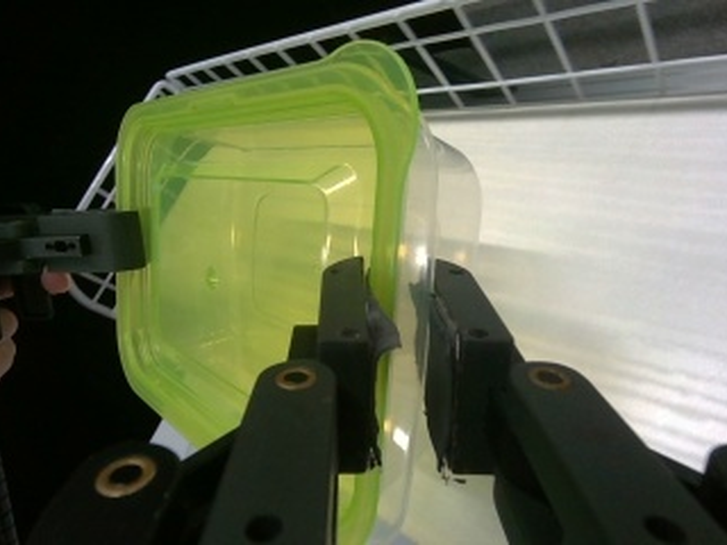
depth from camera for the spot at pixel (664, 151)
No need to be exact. Approximately 6 inches.
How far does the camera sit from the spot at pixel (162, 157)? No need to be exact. Approximately 8 inches.
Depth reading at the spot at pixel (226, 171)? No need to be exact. The spot at pixel (226, 171) sits about 7 inches away.
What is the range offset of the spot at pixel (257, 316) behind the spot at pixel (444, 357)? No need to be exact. I'd say 4 inches.
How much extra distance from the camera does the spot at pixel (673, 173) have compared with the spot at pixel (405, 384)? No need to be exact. 2 inches, approximately.
